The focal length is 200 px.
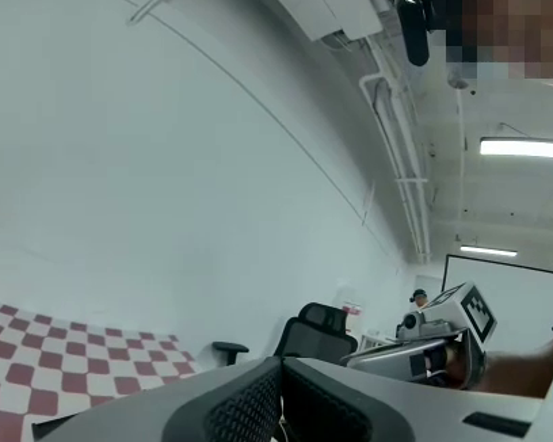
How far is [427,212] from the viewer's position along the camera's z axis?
2790mm

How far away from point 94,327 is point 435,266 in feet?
18.84

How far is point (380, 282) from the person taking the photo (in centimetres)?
289.9

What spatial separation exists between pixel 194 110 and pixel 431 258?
5398 mm

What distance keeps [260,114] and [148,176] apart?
0.77 m

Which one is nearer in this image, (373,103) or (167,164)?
(167,164)

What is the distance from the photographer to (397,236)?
136.39 inches

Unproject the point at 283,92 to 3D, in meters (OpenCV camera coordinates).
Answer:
(0.049, -0.904, 1.356)

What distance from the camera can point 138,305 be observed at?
28.41 inches

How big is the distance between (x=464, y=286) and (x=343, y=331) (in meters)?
1.08

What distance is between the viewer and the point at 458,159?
2505 mm

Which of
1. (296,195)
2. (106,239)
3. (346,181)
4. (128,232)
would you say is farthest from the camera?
(346,181)

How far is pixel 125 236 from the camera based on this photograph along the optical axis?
71.0 cm

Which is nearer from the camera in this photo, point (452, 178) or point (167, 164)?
point (167, 164)

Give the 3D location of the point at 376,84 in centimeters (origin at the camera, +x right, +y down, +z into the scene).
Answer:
(85.9, -123.3, 158.4)

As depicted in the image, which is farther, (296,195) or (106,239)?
(296,195)

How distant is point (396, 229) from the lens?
3.40 m

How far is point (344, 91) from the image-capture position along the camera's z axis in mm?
2001

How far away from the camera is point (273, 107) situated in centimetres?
128.6

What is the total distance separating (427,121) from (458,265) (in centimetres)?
203.2

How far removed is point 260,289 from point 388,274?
2.89 meters

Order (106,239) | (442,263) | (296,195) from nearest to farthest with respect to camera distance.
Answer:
1. (106,239)
2. (296,195)
3. (442,263)

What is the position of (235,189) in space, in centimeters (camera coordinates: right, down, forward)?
(-22.0, -17.3, 109.2)
